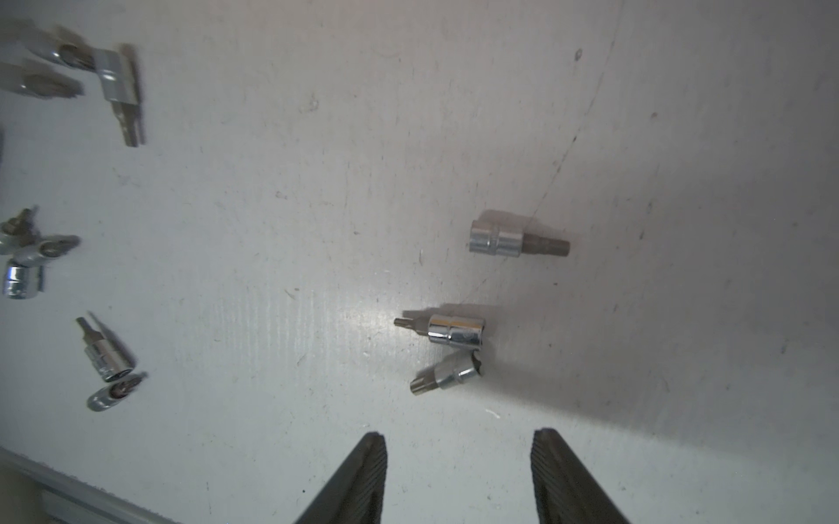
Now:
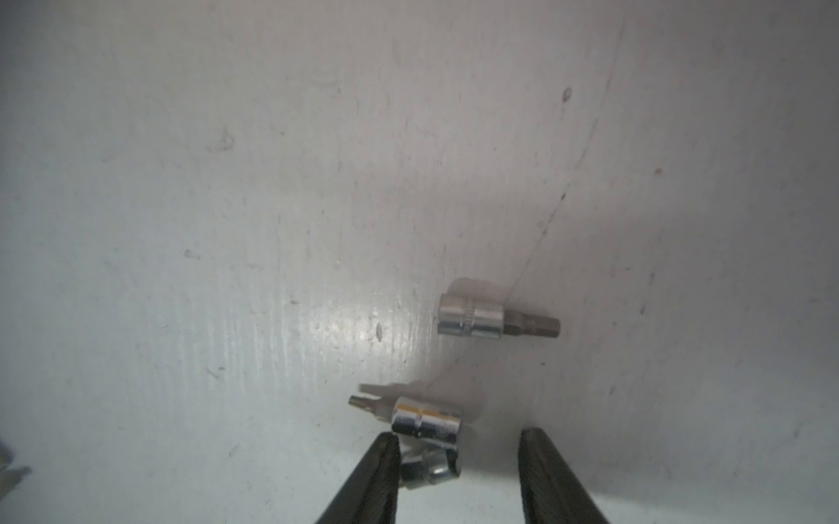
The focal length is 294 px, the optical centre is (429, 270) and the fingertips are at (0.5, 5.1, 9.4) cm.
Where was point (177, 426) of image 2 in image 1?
[259, 338]
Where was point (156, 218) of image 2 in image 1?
[257, 167]
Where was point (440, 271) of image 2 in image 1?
[472, 204]
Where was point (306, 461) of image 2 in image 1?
[358, 370]
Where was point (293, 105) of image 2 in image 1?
[364, 73]
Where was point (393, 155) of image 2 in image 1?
[439, 110]
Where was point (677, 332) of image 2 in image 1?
[673, 255]
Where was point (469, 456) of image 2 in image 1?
[491, 366]
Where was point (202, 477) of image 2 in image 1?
[275, 382]
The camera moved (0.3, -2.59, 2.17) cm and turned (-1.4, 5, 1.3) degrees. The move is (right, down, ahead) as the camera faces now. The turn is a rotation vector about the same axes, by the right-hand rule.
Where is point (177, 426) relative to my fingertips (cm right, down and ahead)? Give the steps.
Same point in image 1: (259, 338)
Lens distortion: small
Without the rotation = (259, 338) rotated by (1.4, -5, -1.3) degrees = (226, 338)
Disparity in y = 338 - 426 = -88 px
Pixels from centre = 338 - 270 = 68 px
Depth = (focal length × move down - pixels from centre × move ahead) / disparity = (294 × (-2.59) - 68 × 2.17) / (-88) = (-761.46 - 147.56) / (-88) = -909.02 / (-88) = 10.3 cm
Right of the camera ≈ -8.9 cm
Down from the camera ≈ 5.1 cm
Offset = (right, down, depth) - fingertips = (-8.9, 5.1, 10.3) - (0.5, 5.1, 9.4) = (-9.4, 0.0, 0.9) cm
Between the fingers? no
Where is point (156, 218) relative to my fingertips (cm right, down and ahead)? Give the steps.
Same point in image 1: (257, 167)
Lens distortion: small, but non-square pixels can throw off triangulation
Depth by eye ≈ 9.1 cm
Right of the camera = (x - centre x) × depth / focal length = (156 - 429) × 9.1 / 294 = -8.4 cm
Down from the camera = (y - centre y) × depth / focal length = (218 - 270) × 9.1 / 294 = -1.6 cm
Offset = (right, down, depth) - fingertips = (-8.4, -1.6, 9.1) - (0.5, 5.1, 9.4) = (-8.9, -6.7, -0.3) cm
Between the fingers? no
